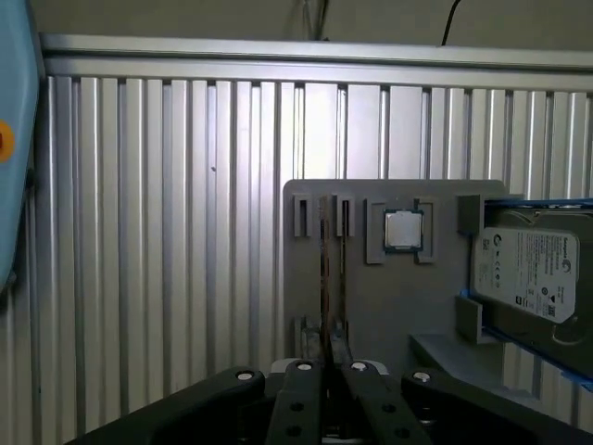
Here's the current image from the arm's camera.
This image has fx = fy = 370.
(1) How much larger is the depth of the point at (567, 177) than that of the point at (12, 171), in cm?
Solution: 6
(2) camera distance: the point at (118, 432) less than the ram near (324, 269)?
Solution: yes
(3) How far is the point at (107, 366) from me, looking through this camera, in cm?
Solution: 33
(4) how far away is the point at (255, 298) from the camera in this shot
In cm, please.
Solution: 34
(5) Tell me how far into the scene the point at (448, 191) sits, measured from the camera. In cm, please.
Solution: 33
